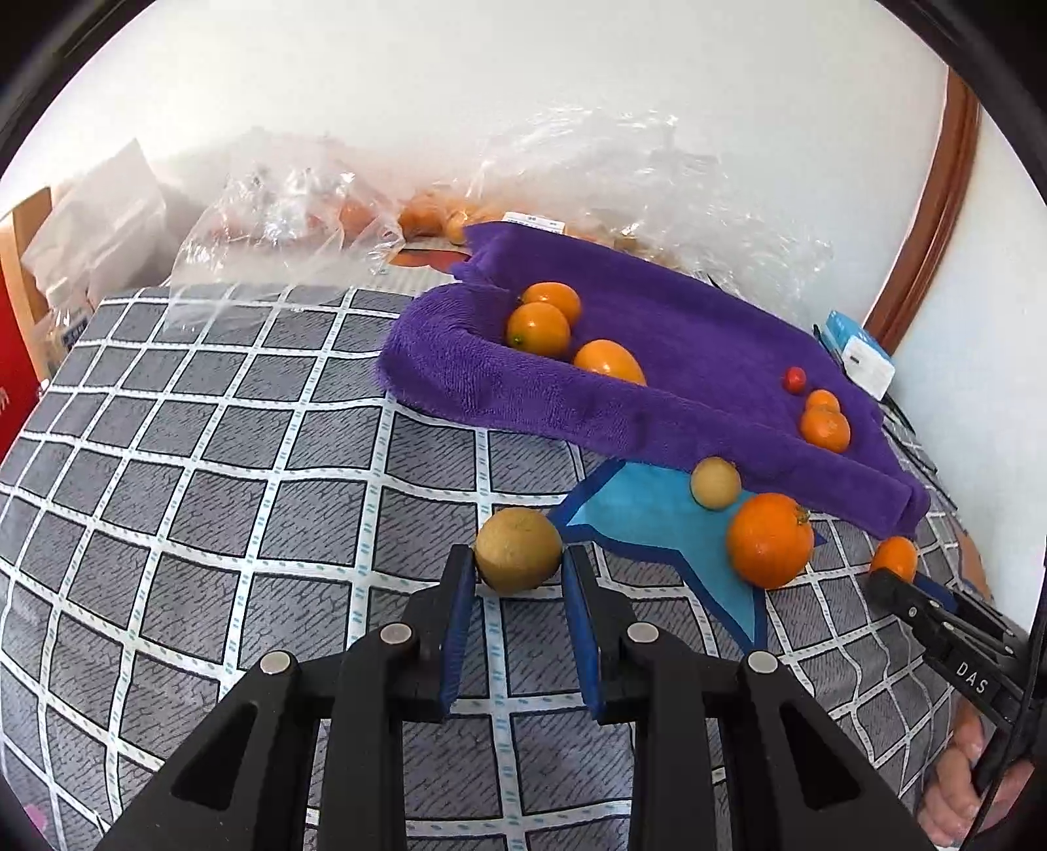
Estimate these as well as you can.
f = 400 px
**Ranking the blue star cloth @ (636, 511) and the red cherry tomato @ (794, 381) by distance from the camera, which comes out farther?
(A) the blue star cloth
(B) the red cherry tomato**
(B)

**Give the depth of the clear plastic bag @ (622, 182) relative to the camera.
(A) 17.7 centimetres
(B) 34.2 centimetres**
(B)

